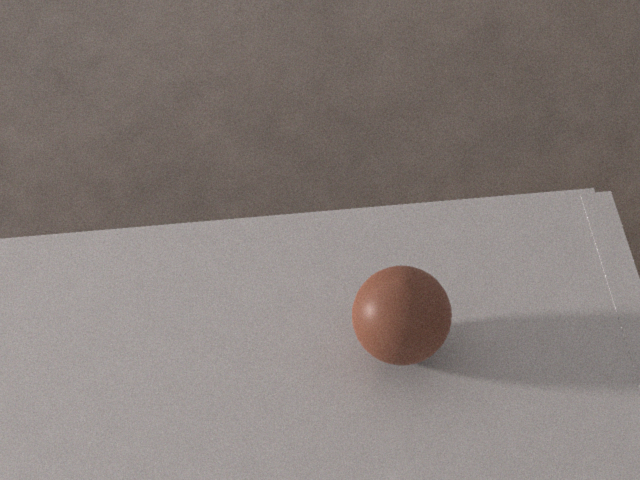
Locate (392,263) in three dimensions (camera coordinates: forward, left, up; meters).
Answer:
(0.755, -0.033, -0.011)

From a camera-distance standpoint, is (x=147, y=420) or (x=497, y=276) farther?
(x=497, y=276)

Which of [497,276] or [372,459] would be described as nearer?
[372,459]

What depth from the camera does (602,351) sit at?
717 millimetres

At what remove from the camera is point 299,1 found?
1.21 m

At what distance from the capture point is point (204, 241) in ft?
2.52

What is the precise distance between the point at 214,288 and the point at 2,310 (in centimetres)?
9.5

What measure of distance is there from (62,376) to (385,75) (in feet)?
2.06

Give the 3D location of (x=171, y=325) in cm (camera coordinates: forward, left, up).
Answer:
(73.1, 6.6, -3.8)

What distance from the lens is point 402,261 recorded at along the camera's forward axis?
2.479ft

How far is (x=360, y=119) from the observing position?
1310 mm

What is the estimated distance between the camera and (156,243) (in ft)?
2.51

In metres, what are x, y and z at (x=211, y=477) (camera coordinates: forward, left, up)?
(0.673, 0.044, -0.097)

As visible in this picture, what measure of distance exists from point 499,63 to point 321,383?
0.66 meters

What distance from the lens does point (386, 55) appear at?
127.2 centimetres

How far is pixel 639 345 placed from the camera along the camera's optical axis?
0.72 m

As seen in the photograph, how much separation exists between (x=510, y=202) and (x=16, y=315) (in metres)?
0.24

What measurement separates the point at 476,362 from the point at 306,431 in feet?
0.27

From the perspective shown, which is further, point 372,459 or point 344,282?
point 344,282

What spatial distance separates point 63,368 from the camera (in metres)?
0.71

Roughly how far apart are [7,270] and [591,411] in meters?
0.27
